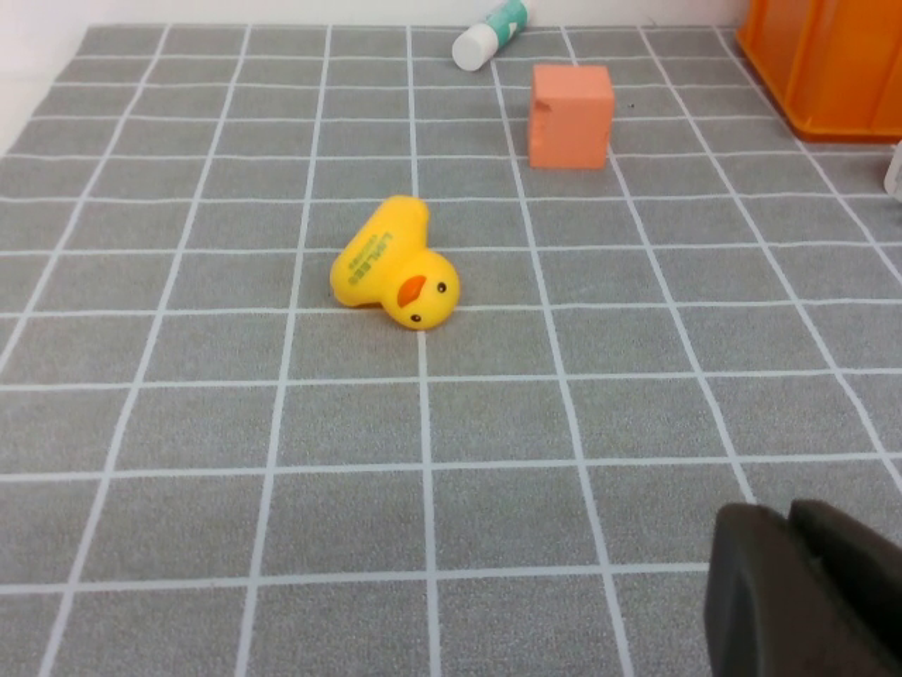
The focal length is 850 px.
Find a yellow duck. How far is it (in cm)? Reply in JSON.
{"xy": [386, 267], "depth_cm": 30.7}
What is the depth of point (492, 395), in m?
0.296
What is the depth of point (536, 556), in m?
0.247
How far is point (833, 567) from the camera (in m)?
0.093
